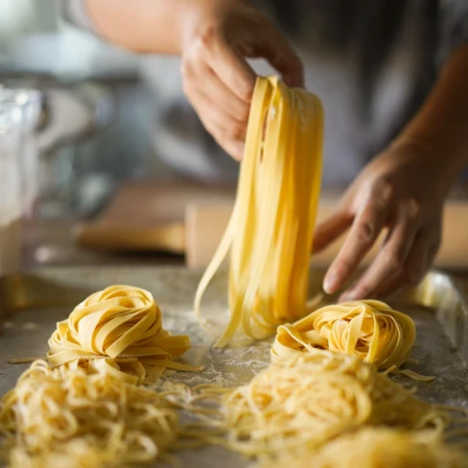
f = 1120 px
larger in reality the pile of thin noodles near 320,407 or the yellow egg pasta near 271,213 = The yellow egg pasta.
width of the yellow egg pasta near 271,213 in scene = 6.5 cm.
the pile of thin noodles near 320,407 vs the yellow egg pasta near 271,213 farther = The yellow egg pasta.
3D distance between the yellow egg pasta near 271,213 and the pile of thin noodles near 320,407 = 21.6 cm.
